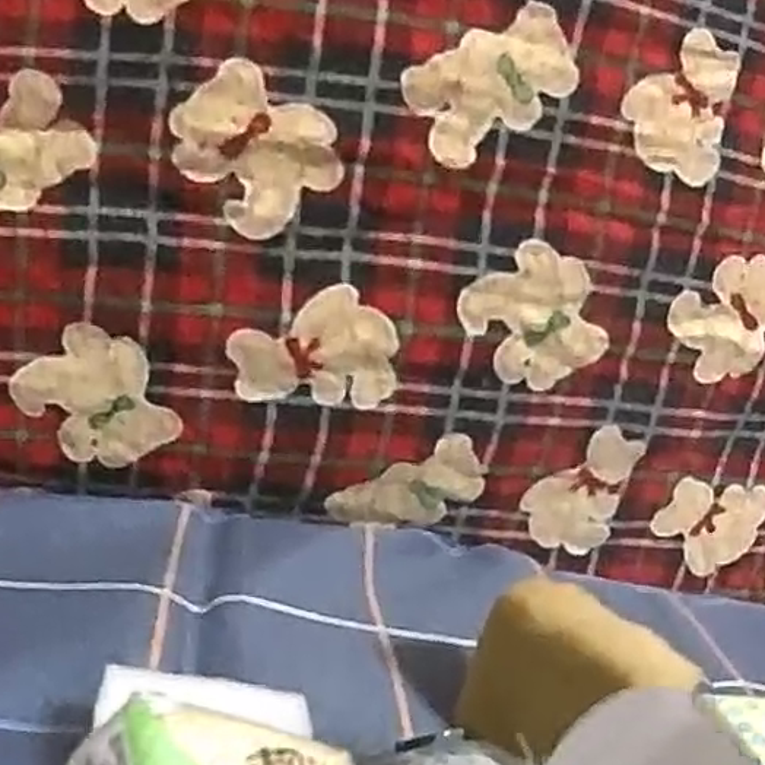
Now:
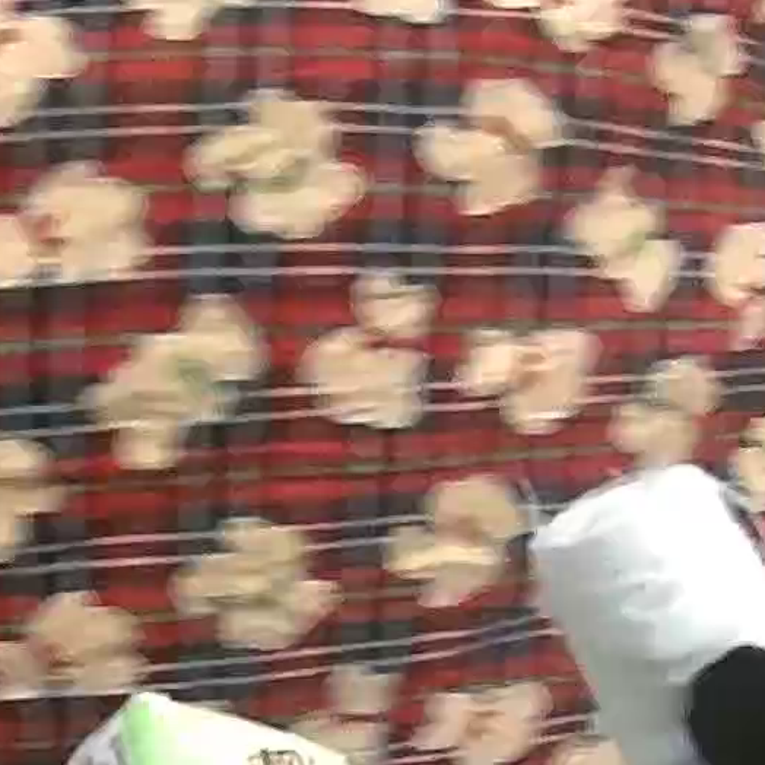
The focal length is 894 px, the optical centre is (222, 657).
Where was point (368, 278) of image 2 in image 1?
[687, 30]
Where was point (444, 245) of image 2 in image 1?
[757, 22]
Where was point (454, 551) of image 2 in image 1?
[723, 327]
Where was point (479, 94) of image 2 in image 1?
out of view
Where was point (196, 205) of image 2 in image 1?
out of view
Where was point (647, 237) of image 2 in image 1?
out of view
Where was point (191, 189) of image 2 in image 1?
out of view
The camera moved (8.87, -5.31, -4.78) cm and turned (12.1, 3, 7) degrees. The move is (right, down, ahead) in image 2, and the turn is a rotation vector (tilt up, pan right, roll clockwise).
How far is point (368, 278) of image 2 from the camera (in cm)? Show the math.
Same point in image 1: (687, 30)
Lens distortion: too large to triangulate
Depth by eye: about 39.5 cm
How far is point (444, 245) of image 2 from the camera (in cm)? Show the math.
Same point in image 1: (757, 22)
Lens distortion: too large to triangulate
Depth by eye: about 39.5 cm
